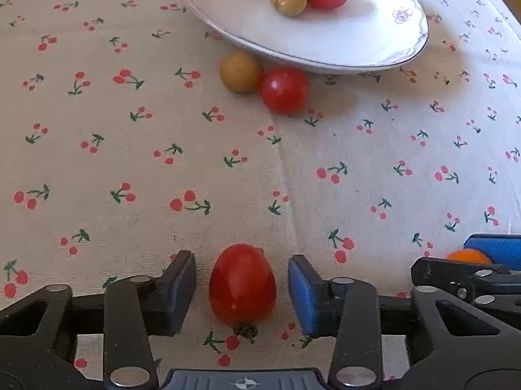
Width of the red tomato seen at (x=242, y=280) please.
Approximately 2.5cm.
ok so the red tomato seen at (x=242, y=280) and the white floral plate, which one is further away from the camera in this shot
The white floral plate.
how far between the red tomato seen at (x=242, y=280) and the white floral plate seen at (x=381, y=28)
Estimated: 22.5cm.
